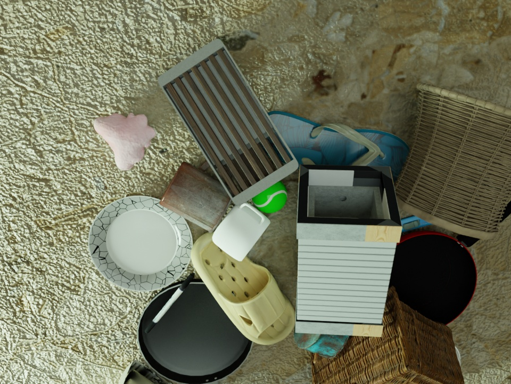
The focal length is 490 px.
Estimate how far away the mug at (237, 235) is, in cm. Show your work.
Opposite edges: (256, 208), (223, 251)
Physical size ≈ 9.5 cm
Apparent size = sqrt((256 - 223)^2 + (251 - 208)^2) = 54 px
Depth = focal length * physical size / apparent size = 490 * 9.5 / 54 = 86.2 cm
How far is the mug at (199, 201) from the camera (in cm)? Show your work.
Opposite edges: (171, 181), (225, 213)
Physical size ≈ 11.2 cm
Apparent size = sqrt((225 - 171)^2 + (213 - 181)^2) = 63 px
Depth = focal length * physical size / apparent size = 490 * 11.2 / 63 = 87.1 cm
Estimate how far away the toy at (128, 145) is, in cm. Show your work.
Opposite edges: (99, 117), (130, 169)
Physical size ≈ 10.4 cm
Apparent size = sqrt((130 - 99)^2 + (169 - 117)^2) = 61 px
Depth = focal length * physical size / apparent size = 490 * 10.4 / 61 = 83.5 cm
